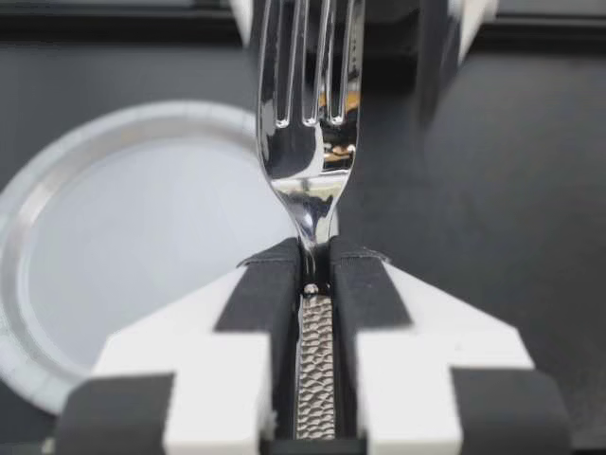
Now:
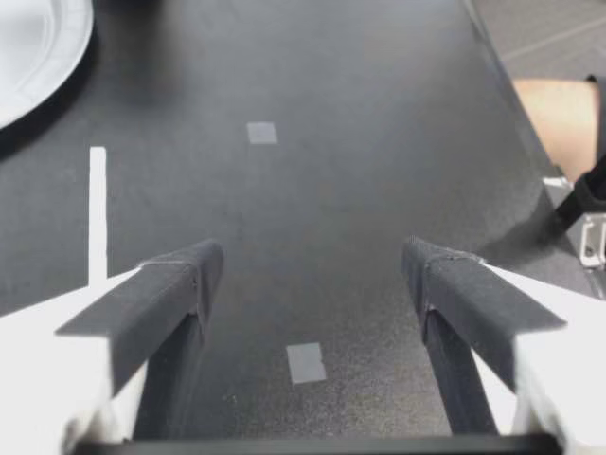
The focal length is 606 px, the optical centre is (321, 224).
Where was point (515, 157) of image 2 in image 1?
out of view
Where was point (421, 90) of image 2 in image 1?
out of view
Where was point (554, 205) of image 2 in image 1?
out of view
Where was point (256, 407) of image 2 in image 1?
out of view
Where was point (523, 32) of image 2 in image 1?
out of view
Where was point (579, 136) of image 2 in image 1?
out of view
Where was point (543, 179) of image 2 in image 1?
out of view
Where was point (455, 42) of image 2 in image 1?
out of view
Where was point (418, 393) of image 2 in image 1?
out of view
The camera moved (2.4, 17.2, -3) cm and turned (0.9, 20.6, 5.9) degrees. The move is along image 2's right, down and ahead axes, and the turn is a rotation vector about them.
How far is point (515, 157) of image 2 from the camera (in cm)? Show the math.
Same point in image 1: out of view, so can't triangulate
Depth ≈ 43.8 cm
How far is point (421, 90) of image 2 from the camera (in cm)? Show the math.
Same point in image 1: out of view, so can't triangulate
Depth ≈ 45.4 cm
